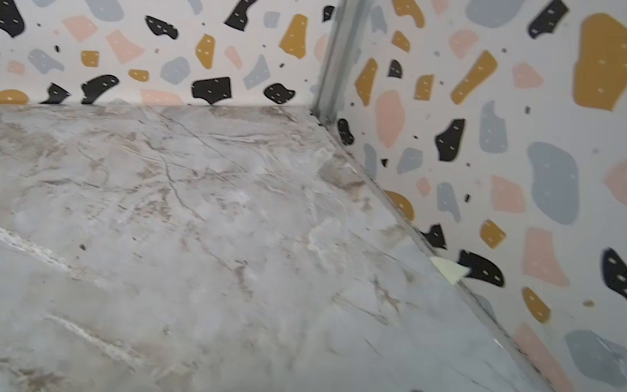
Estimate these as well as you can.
Estimate depth: the surface at (575, 119). I need it in centimetres.
34.1 cm

Which object lies further away from the lens, the surface at (445, 30) or the surface at (195, 161)?
the surface at (445, 30)

Estimate depth: the surface at (265, 254). I need it in centimetres.
30.2 cm

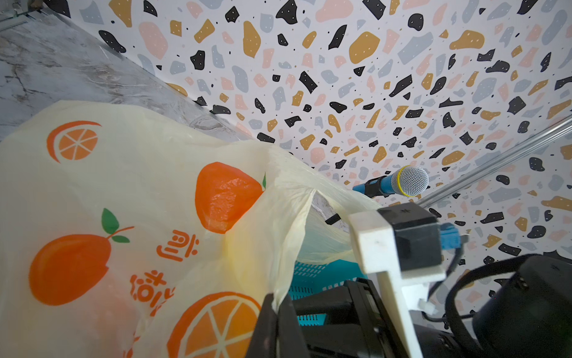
Estimate depth: the surface at (383, 274). I need it in centimetres.
12.6 cm

Which object lies further away from the lens, the surface at (130, 18) or the surface at (327, 328)?
the surface at (130, 18)

Estimate depth: the surface at (118, 28). I need it in centimetres.
43.0 cm

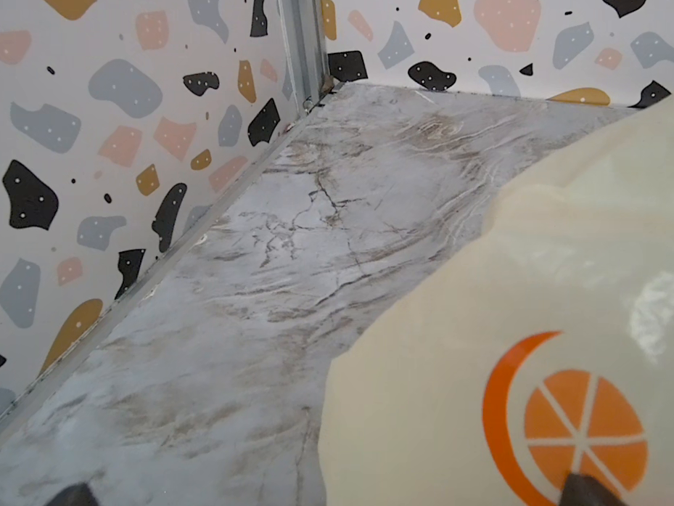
Estimate depth: the surface at (417, 24). I need it in centimetres.
47.0 cm

Which object lies further away from the lens, the surface at (342, 317) or the surface at (279, 204)?
the surface at (279, 204)

Estimate depth: the surface at (23, 480). I need it in centimetres.
22.0 cm

